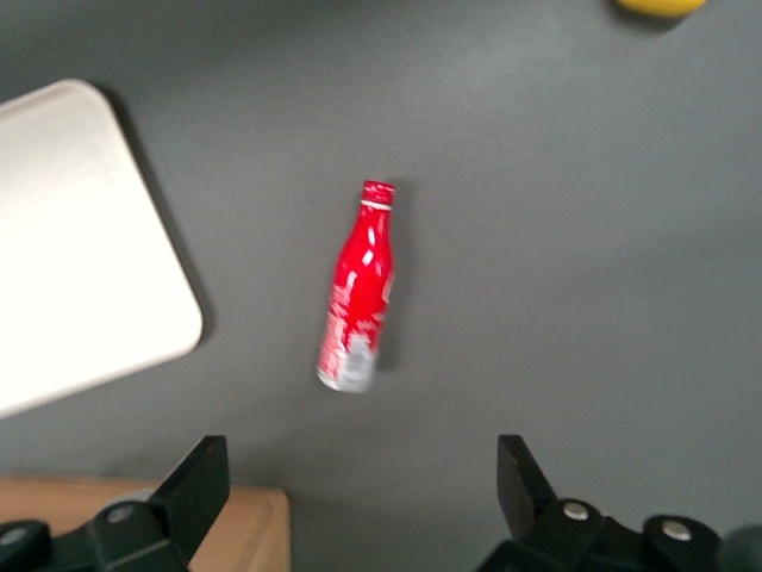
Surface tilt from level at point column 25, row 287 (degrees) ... 0
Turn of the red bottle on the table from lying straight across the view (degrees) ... 79
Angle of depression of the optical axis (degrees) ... 78
